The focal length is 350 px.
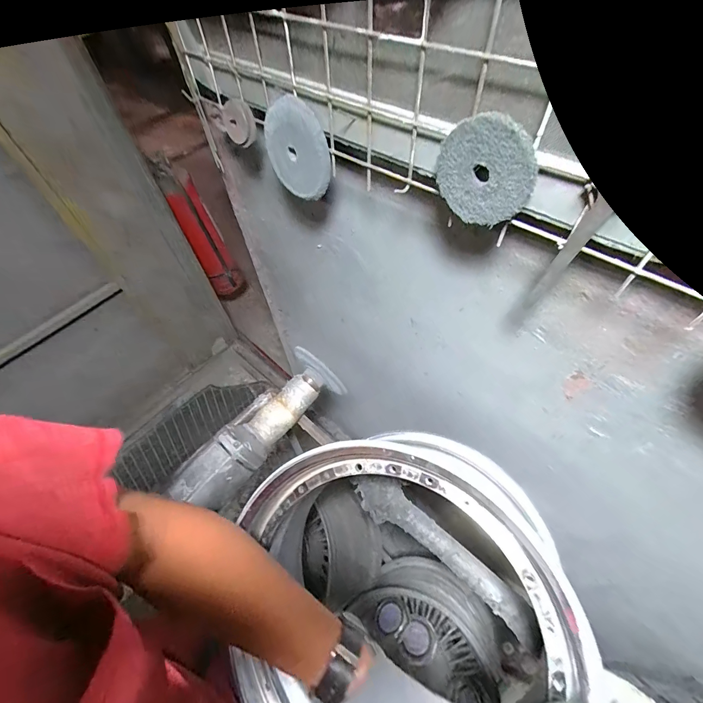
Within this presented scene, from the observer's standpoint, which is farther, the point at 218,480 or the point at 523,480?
the point at 523,480

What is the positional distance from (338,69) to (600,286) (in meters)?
0.345

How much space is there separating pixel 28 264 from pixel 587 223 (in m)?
1.498

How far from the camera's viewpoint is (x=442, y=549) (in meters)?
0.547

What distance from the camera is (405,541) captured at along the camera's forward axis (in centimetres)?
116.0

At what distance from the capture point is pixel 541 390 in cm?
51.7

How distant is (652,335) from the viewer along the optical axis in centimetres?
35.4

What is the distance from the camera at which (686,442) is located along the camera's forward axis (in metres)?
0.408

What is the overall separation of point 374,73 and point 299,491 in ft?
1.596

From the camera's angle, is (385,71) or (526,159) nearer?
(526,159)

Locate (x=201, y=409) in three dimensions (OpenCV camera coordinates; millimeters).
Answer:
(-654, 253, 1527)

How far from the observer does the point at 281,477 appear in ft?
1.497

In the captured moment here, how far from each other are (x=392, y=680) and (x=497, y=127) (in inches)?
17.70

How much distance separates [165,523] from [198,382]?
129.2 centimetres

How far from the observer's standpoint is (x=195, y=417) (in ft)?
5.026

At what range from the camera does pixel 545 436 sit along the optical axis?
578 mm

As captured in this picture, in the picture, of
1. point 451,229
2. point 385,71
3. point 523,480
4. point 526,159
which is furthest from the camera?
point 523,480

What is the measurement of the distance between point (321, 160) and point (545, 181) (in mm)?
247

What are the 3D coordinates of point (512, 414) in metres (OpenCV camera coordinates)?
(0.274, 0.107, 0.594)

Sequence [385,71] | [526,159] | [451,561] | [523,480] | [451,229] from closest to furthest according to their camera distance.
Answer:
[526,159] < [385,71] < [451,229] < [451,561] < [523,480]

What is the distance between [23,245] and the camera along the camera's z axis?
1.072m

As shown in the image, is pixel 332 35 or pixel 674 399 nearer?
pixel 332 35

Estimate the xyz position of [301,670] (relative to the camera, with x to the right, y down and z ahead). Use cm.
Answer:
(-4.2, 26.6, 29.1)
